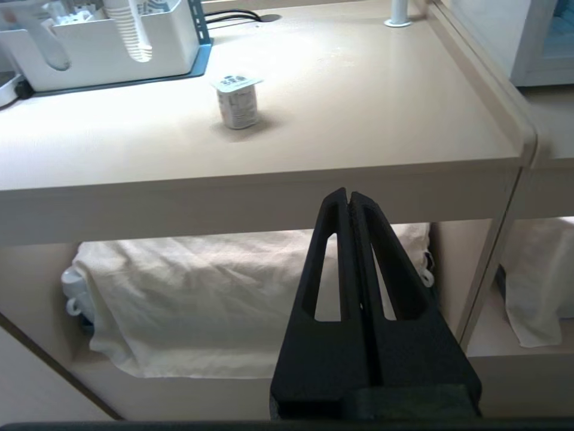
1. From where this photo was taken, how far away is the small cup?
19.8 inches.
2. What's the small cup's width?
2.0 inches.
